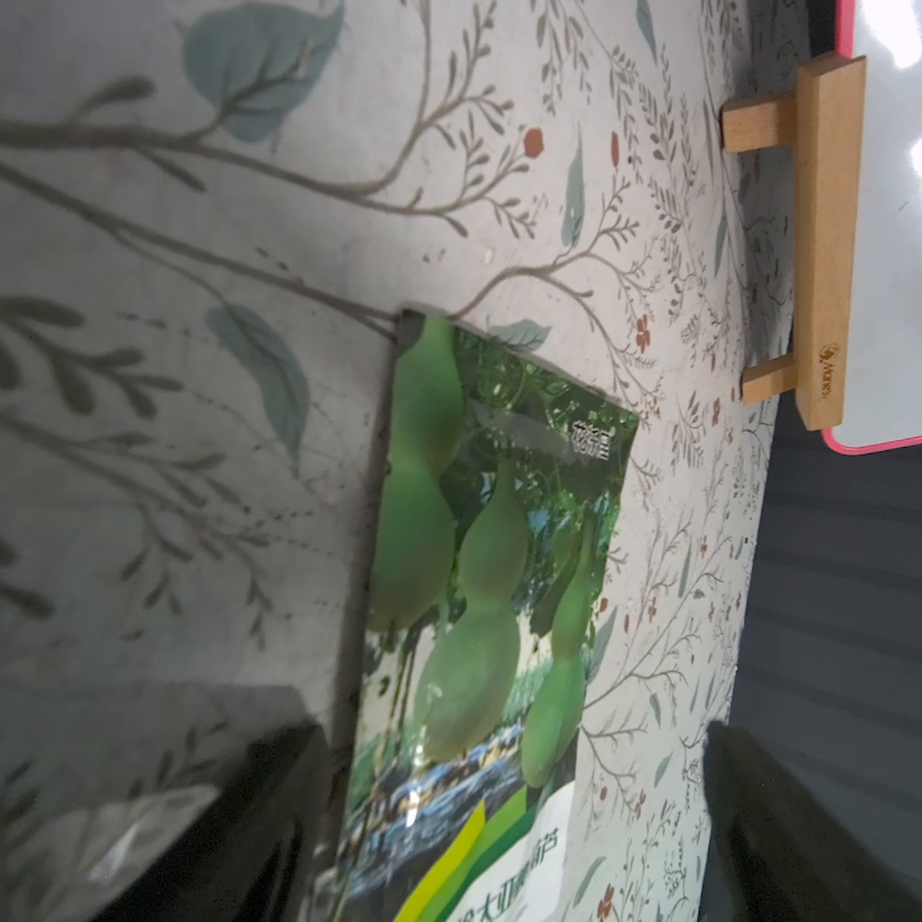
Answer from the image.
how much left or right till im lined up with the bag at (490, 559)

Left by 0.4 cm

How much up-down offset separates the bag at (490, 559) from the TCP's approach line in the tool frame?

Up by 0.6 cm

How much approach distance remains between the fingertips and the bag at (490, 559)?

4.6 cm

